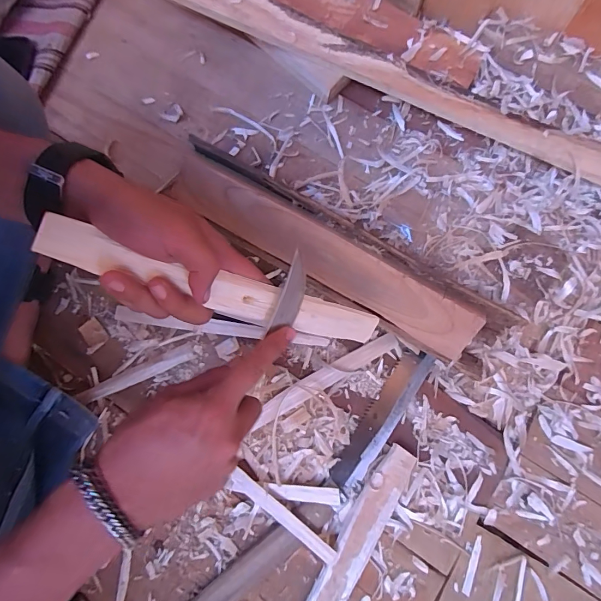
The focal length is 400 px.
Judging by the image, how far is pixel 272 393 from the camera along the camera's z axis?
0.47 metres

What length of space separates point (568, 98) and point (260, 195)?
43.9 centimetres

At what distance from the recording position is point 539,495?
0.46 m

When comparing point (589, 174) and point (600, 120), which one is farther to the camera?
point (600, 120)

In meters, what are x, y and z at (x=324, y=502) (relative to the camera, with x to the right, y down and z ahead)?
(0.026, 0.217, 0.435)

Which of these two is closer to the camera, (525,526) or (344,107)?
(525,526)

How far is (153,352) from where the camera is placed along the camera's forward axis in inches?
19.15

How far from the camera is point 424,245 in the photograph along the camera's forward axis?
0.52 meters

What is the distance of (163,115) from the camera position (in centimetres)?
55.9

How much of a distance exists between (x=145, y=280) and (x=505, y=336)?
416mm

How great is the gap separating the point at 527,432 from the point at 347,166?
393mm

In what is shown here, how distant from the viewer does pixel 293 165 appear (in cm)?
54.1

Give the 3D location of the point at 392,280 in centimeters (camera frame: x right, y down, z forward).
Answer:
(10.0, -2.2, 44.2)

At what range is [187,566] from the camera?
1.450 ft

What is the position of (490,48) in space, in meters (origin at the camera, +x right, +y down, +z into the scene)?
(0.255, -0.338, 0.544)

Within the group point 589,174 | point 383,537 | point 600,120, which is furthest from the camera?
point 600,120

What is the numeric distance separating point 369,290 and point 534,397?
235 millimetres

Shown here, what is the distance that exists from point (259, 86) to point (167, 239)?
40.9 centimetres

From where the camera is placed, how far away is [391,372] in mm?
480

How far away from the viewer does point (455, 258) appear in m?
0.51

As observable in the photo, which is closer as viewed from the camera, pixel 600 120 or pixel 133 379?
pixel 133 379

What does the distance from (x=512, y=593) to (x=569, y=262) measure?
1.245 ft

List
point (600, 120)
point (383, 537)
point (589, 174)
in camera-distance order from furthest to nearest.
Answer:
point (600, 120), point (589, 174), point (383, 537)
